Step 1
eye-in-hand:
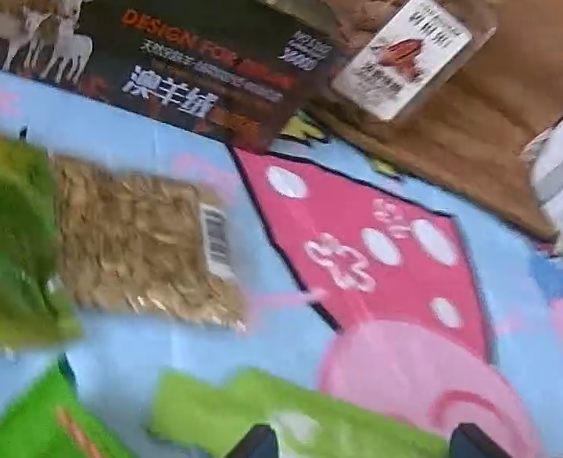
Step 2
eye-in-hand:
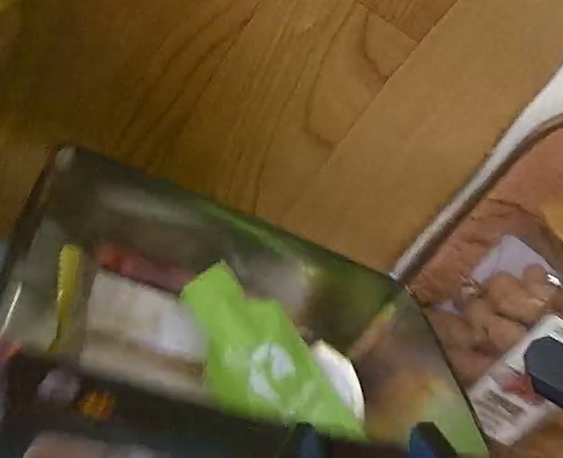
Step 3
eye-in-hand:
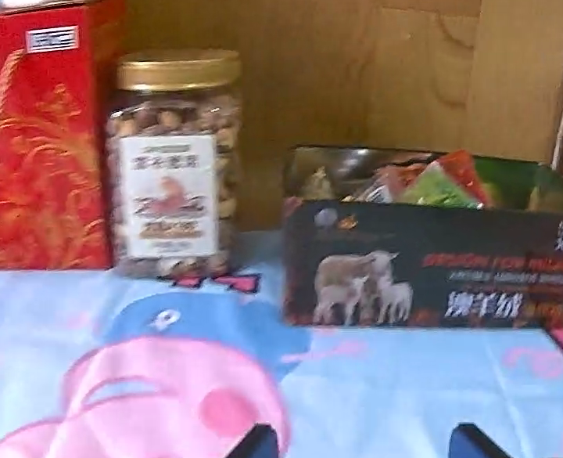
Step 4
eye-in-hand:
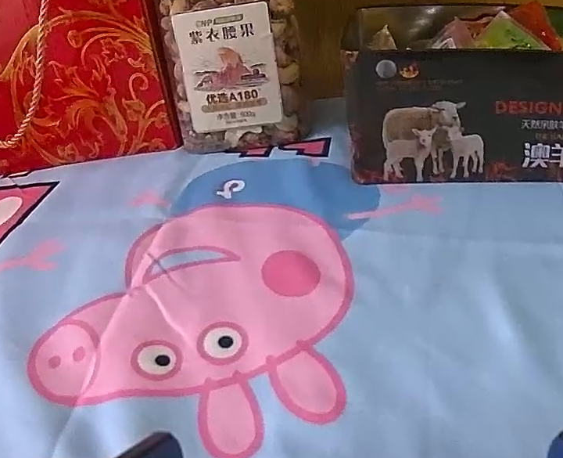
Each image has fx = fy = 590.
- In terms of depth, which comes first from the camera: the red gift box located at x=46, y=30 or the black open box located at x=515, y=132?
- The black open box
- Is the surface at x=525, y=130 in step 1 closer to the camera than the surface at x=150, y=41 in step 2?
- No
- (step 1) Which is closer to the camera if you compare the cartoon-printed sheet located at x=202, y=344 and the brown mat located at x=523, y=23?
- The cartoon-printed sheet
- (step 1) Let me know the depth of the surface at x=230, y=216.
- 28.2cm
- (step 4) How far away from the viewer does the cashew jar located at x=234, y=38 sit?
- 36.1cm
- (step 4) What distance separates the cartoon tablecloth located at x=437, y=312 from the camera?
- 24.9cm
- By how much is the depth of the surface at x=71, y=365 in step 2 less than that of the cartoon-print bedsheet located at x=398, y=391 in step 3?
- 14.7cm
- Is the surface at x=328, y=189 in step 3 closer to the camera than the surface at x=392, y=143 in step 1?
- Yes
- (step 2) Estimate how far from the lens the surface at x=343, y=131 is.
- 34.4cm
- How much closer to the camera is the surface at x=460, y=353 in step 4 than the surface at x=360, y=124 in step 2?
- 11.4cm
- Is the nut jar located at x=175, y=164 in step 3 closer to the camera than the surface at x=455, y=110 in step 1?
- Yes
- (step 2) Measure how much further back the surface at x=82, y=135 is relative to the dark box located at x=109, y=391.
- 16.2cm
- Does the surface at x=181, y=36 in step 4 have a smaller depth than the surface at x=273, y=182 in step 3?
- Yes
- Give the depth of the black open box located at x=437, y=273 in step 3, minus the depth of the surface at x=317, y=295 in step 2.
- 4.6cm
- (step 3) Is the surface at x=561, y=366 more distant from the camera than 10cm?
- Yes
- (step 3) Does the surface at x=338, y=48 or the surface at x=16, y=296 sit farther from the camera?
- The surface at x=338, y=48
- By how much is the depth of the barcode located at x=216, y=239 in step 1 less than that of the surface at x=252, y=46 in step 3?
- 22.6cm
